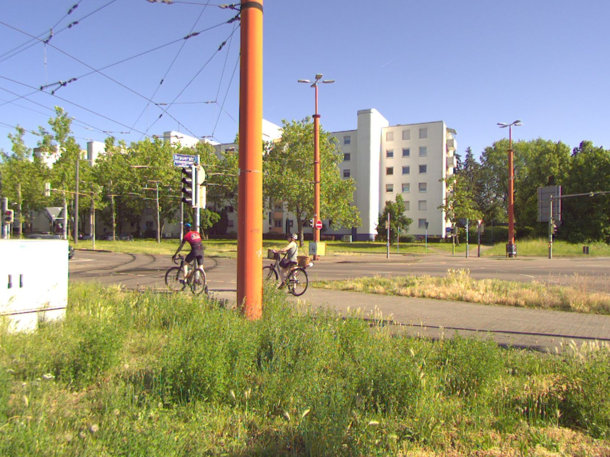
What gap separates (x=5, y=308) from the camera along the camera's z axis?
6.32 meters

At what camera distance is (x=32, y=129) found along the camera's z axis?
4206cm

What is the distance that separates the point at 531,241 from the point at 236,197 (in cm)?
5793

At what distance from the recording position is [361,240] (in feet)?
209

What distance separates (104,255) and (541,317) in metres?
28.5

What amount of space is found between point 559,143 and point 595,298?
79.4 metres

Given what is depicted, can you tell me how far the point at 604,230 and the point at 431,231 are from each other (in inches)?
876

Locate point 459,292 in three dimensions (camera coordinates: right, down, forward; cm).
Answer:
(390, 156, 1150)

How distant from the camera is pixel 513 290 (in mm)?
11082

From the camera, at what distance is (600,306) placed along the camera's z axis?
32.2 ft

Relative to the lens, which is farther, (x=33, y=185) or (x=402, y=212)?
(x=33, y=185)

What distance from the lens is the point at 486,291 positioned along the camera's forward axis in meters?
11.3

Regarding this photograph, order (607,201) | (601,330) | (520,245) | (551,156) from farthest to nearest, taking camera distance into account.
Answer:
(551,156) > (607,201) > (520,245) > (601,330)

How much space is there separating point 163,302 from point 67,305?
9.06 ft

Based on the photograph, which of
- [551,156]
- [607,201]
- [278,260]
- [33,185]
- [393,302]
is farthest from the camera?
[551,156]

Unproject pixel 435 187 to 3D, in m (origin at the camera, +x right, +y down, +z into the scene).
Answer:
(20.38, -6.26, 71.27)

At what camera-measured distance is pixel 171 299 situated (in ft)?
24.5

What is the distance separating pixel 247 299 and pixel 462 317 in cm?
398

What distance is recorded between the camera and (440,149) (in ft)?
234

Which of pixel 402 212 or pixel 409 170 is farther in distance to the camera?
pixel 409 170

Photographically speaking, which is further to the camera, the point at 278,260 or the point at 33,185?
the point at 33,185

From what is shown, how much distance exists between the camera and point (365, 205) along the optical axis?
235 ft

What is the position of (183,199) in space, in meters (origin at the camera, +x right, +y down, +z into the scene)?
(-3.48, -0.80, 12.41)
